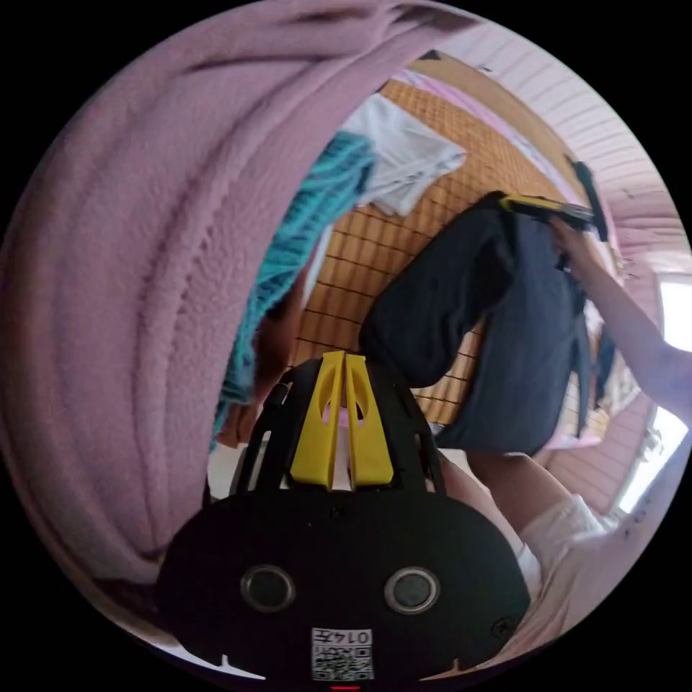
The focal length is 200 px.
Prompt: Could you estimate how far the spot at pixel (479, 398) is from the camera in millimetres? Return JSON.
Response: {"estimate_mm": 335}

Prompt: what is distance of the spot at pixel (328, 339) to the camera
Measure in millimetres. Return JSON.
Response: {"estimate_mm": 296}

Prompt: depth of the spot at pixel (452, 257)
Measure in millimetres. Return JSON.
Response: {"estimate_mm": 294}

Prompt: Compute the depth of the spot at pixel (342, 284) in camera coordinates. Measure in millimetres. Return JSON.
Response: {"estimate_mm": 289}

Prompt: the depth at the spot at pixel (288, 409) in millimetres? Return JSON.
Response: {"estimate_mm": 82}

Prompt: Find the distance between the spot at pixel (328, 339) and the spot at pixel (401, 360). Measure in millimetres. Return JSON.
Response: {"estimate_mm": 114}

